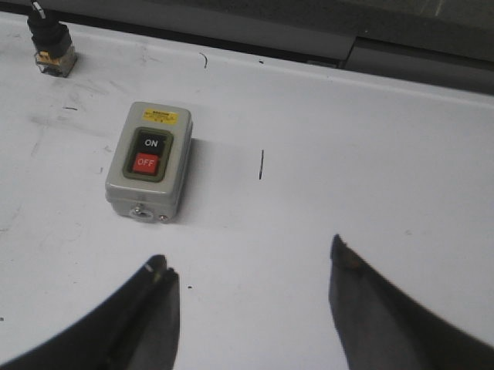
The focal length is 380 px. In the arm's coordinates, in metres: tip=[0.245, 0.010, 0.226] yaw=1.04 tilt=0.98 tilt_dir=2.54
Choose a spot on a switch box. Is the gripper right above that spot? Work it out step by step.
Switch box: pixel (147, 173)
Going straight down, the gripper lands: below the picture
Error right in the picture ≈ -0.069 m
Error up in the picture ≈ 0.138 m
Picture right, in the arm's axes = (cos(yaw), sin(yaw)) = (cos(1.04), sin(1.04)) = (0.506, 0.862)
Picture up, in the arm's axes = (-sin(yaw), cos(yaw)) = (-0.862, 0.506)
Move = error right × picture right + error up × picture up = -0.069 × (0.506, 0.862) + 0.138 × (-0.862, 0.506) = (-0.154, 0.010) m
New position = tip + move = (0.245, 0.010) + (-0.154, 0.010) = (0.091, 0.020) m
Distance to move = √((-0.154)² + 0.010²) = 0.154 m
Lined up (within 0.02 m)? 0.154 ≥ 0.02, so no
